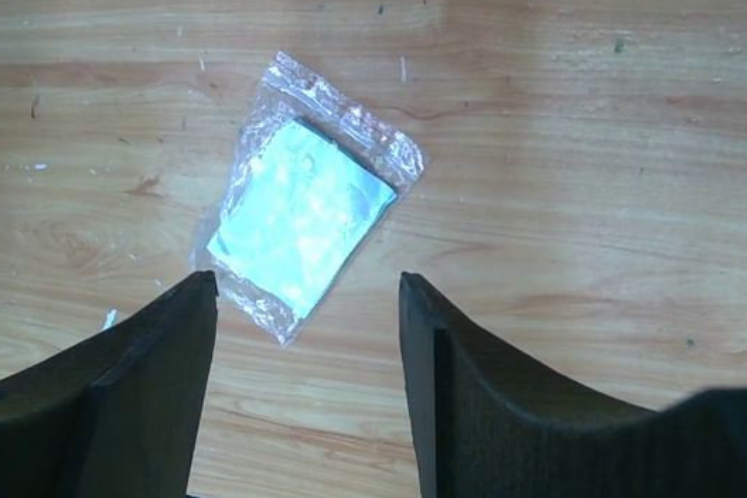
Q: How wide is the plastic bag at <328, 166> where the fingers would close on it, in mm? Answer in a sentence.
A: From the image, the width of the plastic bag at <328, 166> is estimated at 77 mm.
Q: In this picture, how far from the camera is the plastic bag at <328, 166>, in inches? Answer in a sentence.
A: The plastic bag at <328, 166> has a depth from the camera of 11.8 in.
